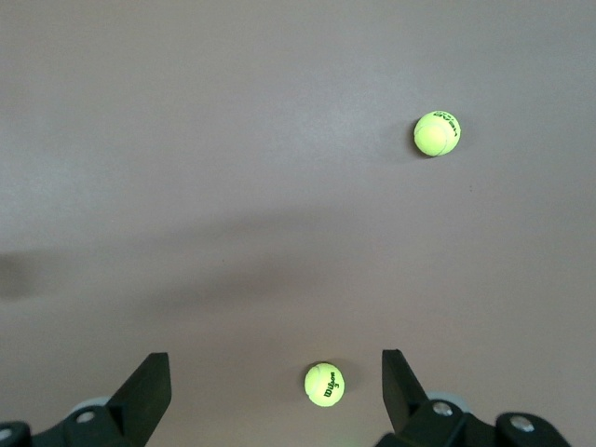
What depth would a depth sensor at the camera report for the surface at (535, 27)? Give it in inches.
That's 21.8 inches.

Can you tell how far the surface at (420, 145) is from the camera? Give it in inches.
The surface at (420, 145) sits about 21.8 inches away.

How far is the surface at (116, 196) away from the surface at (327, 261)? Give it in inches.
They're about 14.6 inches apart.

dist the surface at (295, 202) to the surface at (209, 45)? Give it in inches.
It comes to 11.1 inches.

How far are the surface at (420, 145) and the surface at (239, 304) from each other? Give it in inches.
That's roughly 15.8 inches.

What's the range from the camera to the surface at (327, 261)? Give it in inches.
About 24.4 inches from the camera.

